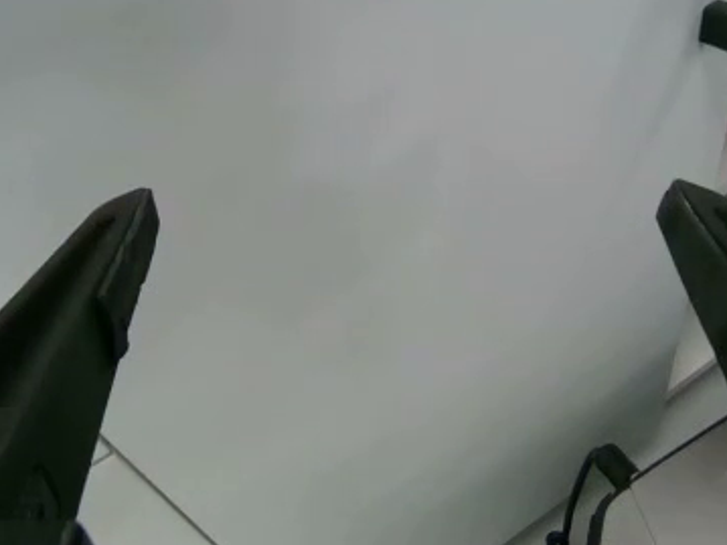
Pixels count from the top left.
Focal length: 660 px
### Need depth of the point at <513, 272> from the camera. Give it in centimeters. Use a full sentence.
The depth of the point at <513, 272> is 34.8 centimeters.

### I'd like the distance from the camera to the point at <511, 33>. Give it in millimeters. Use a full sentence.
From the viewpoint of this photo, the point at <511, 33> is 248 millimeters away.

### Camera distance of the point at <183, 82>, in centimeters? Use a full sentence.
Measured from the camera, the point at <183, 82> is 19.4 centimeters away.

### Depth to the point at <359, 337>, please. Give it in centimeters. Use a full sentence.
Seen from the camera, the point at <359, 337> lies at a depth of 31.2 centimeters.

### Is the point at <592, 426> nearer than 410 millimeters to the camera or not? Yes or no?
No

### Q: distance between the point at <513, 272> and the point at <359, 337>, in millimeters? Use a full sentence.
The point at <513, 272> and the point at <359, 337> sit about 93 millimeters from each other.

